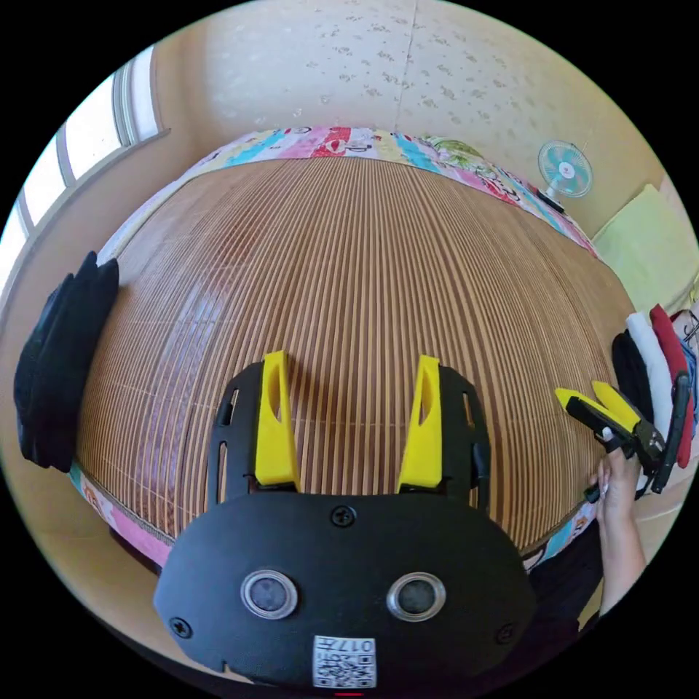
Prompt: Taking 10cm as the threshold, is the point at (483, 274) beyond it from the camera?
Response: Yep

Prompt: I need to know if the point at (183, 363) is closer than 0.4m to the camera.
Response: Yep

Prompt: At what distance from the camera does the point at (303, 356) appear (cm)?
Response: 16.4cm

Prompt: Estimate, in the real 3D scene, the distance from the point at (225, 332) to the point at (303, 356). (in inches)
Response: 3.2in

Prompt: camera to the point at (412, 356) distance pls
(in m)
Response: 0.171m

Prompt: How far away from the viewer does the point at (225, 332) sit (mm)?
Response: 171mm

